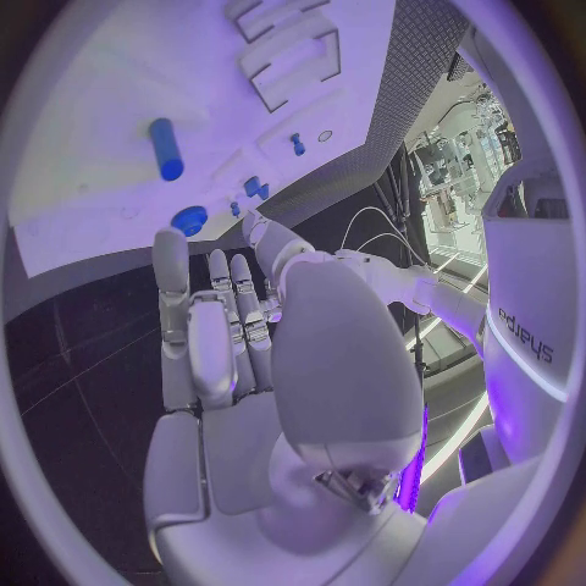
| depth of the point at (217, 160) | 16 cm |
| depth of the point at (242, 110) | 11 cm |
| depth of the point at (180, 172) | 8 cm |
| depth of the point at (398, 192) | 60 cm |
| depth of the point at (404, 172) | 51 cm |
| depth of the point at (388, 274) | 38 cm |
